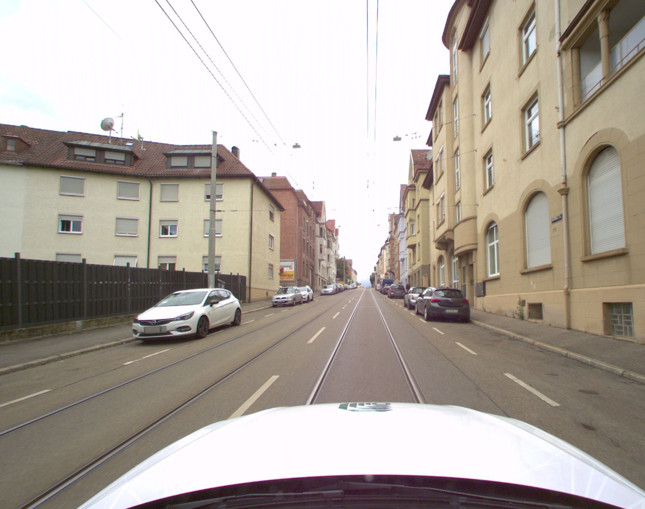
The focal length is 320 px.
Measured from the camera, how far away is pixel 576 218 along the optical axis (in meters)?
8.34

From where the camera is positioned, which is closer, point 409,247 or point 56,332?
point 56,332

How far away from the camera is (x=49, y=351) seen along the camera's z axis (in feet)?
26.2

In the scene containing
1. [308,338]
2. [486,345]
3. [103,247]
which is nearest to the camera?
[486,345]

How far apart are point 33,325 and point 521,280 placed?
618 inches

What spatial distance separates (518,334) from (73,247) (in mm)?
29208

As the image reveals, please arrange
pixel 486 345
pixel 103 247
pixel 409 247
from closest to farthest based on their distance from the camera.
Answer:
pixel 486 345
pixel 103 247
pixel 409 247

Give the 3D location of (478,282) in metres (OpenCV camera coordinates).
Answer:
(8.42, 1.46, 16.01)

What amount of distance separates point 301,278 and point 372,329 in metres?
34.1

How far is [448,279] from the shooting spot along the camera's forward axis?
73.2 feet

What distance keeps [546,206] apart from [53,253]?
101ft

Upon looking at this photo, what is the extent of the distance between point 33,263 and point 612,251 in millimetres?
15005

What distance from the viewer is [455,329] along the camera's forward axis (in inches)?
402

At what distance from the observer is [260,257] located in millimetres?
27794

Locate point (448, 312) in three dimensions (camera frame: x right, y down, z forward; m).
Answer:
(5.07, 2.27, 12.02)

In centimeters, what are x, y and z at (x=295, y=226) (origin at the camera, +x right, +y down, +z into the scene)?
(-334, -370, 4544)

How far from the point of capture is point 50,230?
83.8ft

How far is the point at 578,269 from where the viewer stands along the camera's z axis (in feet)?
26.9

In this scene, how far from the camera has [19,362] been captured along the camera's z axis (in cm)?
716

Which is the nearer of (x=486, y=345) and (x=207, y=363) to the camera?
(x=207, y=363)

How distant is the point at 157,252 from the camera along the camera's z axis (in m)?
26.3

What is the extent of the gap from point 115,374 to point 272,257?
25399 mm
